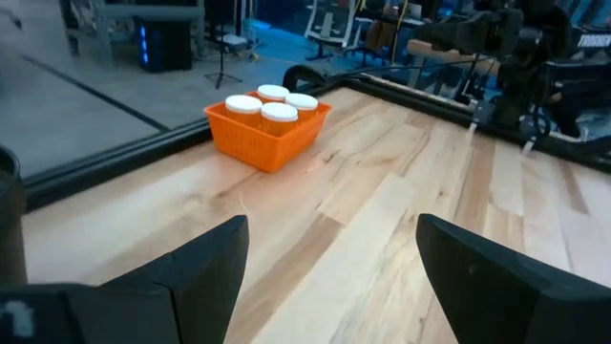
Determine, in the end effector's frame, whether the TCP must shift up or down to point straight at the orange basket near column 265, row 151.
Down

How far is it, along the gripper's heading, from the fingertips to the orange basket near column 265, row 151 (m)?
~0.258 metres

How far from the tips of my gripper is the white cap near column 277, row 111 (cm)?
~28.9 centimetres

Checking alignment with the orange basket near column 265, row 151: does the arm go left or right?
Left

